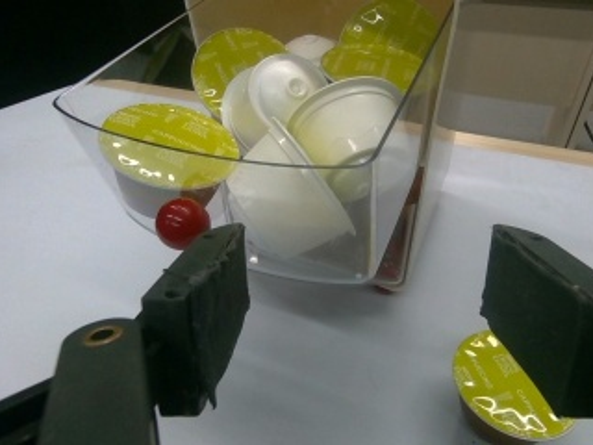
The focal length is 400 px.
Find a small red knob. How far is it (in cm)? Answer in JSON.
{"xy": [182, 223], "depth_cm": 12.8}
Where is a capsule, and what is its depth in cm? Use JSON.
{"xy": [504, 390], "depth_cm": 17.1}
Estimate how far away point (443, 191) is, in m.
0.364
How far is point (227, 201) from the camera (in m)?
0.132
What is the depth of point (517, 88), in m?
1.473
